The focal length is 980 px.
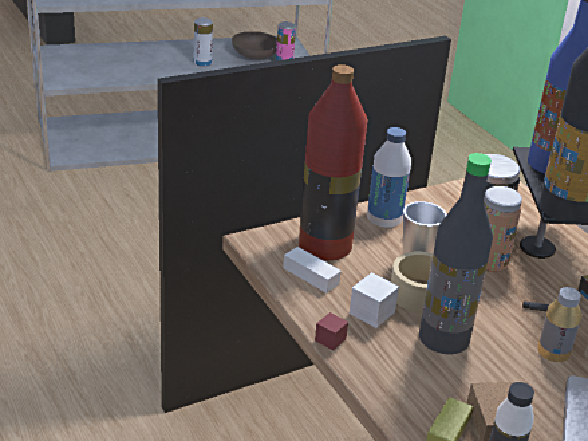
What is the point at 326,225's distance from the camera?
1.529 meters

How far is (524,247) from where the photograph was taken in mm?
1620

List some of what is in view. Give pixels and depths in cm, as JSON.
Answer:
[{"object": "bottle", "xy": [510, 433], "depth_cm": 115.8}, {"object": "cup", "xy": [421, 227], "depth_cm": 150.1}, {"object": "cube", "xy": [331, 331], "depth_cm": 137.2}]

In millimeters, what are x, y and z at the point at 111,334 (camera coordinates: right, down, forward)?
(-418, 262, 2300)

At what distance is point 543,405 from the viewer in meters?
1.317

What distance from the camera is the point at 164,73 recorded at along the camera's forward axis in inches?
113.34

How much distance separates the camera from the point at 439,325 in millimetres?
1370

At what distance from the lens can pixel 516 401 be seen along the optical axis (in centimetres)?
114.1

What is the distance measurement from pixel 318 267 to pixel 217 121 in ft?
1.318

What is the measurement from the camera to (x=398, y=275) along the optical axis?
146.4cm

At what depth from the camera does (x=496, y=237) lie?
5.008 ft

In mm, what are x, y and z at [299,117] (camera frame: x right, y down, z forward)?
(11, -193, 1854)
